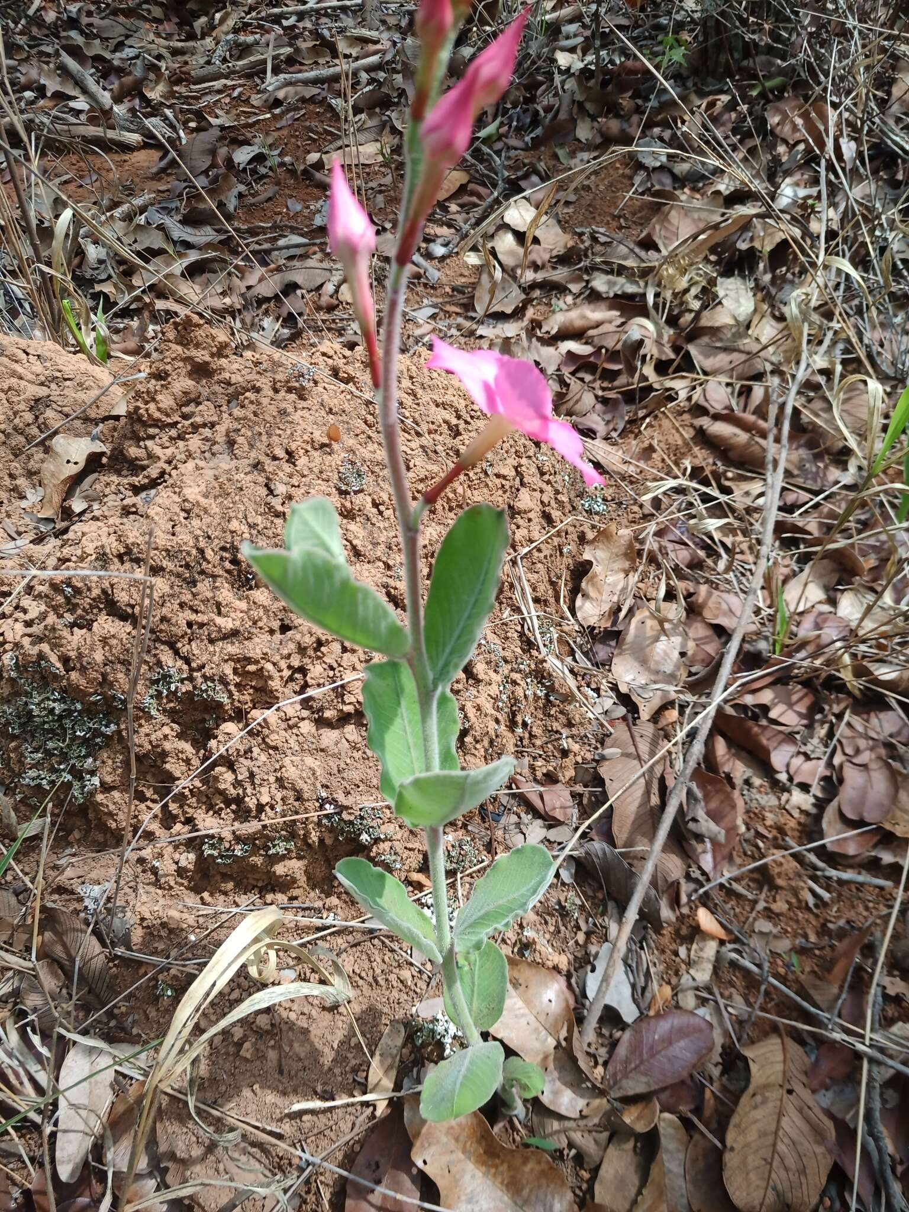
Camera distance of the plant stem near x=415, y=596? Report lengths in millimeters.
Approx. 270 mm

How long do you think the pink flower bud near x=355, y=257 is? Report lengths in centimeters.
Approx. 6.2 cm

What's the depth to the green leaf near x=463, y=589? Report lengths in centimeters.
Approx. 29.0 cm

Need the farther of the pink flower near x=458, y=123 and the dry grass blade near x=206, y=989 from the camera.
The dry grass blade

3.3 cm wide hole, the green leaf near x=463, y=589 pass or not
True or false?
True

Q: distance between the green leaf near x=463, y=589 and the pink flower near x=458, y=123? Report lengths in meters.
Approx. 0.133 m

